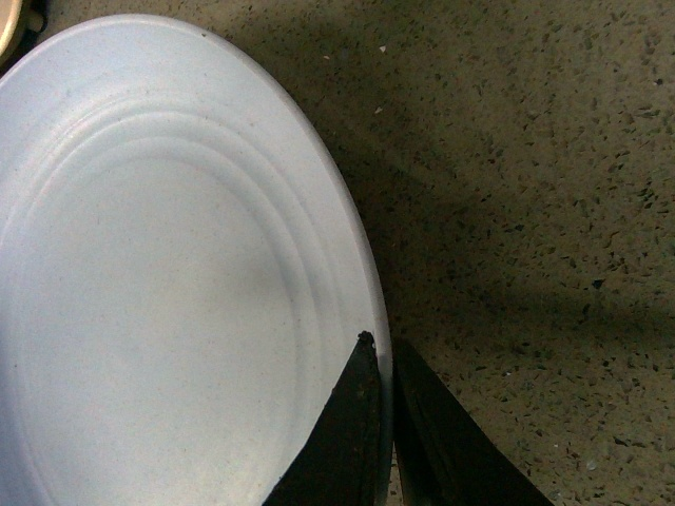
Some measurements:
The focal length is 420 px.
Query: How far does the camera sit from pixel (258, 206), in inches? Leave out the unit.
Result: 5.2
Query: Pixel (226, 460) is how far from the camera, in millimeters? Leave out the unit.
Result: 133
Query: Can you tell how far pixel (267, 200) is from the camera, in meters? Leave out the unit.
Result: 0.131
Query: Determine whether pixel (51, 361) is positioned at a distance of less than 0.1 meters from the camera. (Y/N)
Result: N
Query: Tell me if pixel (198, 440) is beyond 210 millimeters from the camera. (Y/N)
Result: N
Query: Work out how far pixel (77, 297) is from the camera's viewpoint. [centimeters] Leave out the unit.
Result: 16.4
